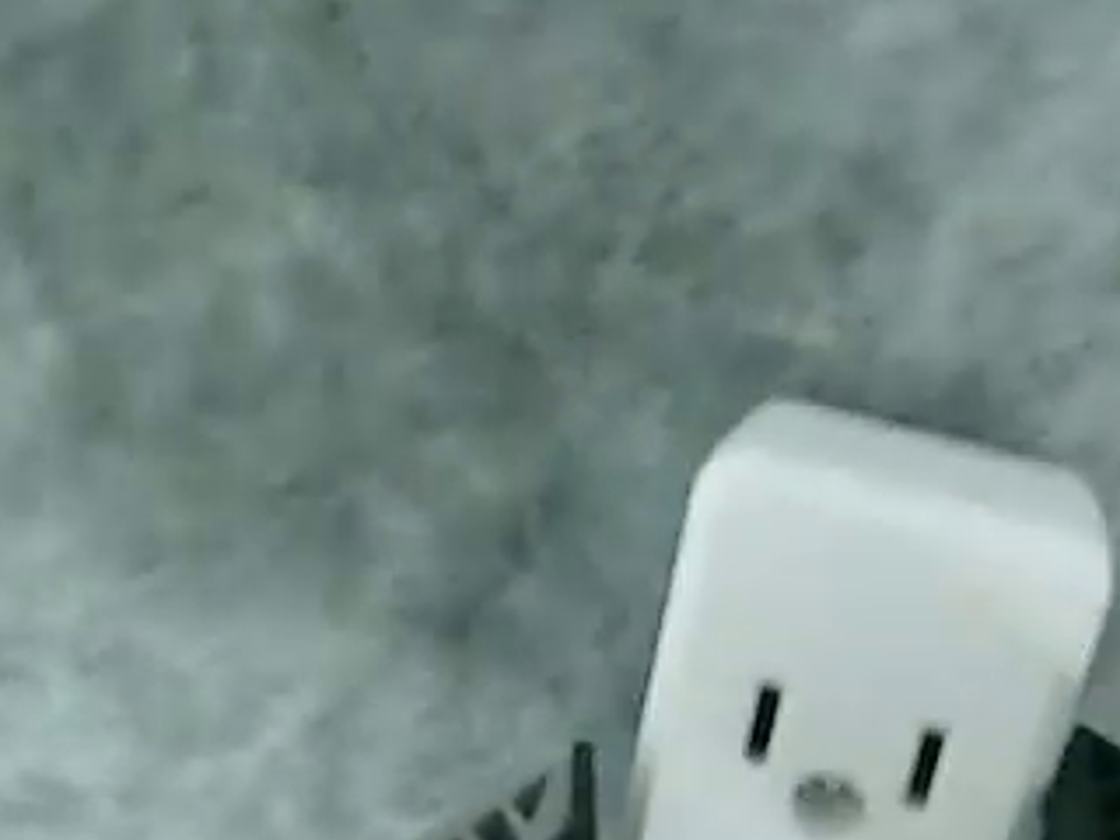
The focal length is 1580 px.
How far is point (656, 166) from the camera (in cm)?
11.7
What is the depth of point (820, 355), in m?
0.123
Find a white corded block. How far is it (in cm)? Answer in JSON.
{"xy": [890, 596], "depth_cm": 11.2}
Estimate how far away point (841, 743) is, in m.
0.112
